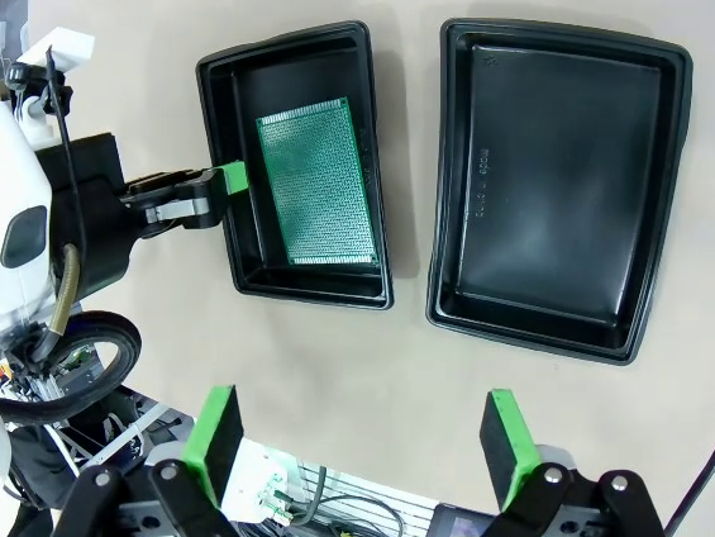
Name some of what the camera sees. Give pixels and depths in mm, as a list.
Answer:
- BCB [319, 185]: 331 mm

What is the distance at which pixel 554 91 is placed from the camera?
235 mm

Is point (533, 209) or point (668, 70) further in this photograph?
point (533, 209)

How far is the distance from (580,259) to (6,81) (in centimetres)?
35.3

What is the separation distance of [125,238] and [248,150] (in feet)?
0.473

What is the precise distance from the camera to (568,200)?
0.837 ft

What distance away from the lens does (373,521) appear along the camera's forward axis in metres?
0.695

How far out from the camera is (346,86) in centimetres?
29.3

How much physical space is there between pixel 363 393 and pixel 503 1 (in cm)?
32.6

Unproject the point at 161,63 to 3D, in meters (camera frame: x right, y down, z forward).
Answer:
(-0.177, -0.186, 0.356)

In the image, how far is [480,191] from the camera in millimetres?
278

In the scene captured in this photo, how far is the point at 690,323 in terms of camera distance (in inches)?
9.58

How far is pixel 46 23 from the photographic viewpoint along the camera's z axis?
41.3 centimetres

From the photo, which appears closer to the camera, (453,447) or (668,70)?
(668,70)

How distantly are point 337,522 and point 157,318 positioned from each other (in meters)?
0.515

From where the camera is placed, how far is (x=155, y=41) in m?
0.350

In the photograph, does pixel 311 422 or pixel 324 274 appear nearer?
pixel 324 274

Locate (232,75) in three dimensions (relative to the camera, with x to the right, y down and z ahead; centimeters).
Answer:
(-9.5, -14.7, 31.6)
